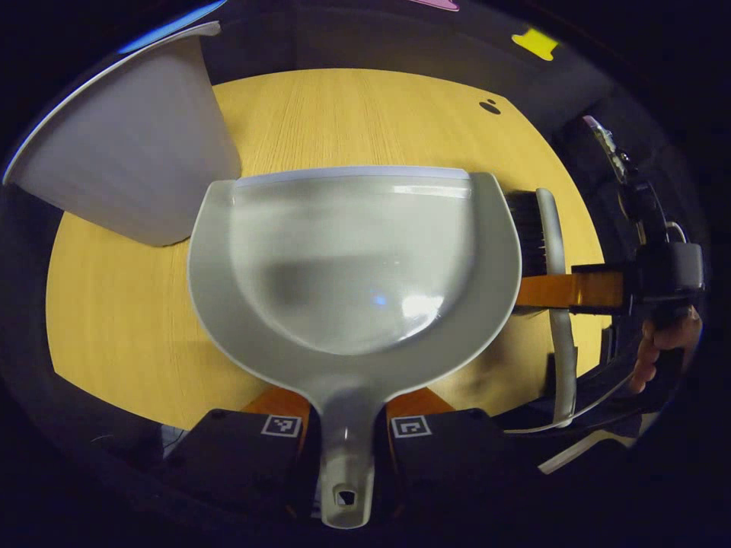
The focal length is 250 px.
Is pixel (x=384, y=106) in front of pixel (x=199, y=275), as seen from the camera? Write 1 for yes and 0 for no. 0
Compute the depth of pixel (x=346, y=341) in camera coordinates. approx. 13.5 cm
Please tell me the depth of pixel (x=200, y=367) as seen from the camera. approx. 13.1 cm
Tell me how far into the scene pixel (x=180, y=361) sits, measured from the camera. approx. 13.0 cm
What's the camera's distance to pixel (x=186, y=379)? approx. 12.8 cm
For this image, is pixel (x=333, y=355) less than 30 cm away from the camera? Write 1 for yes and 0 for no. 1
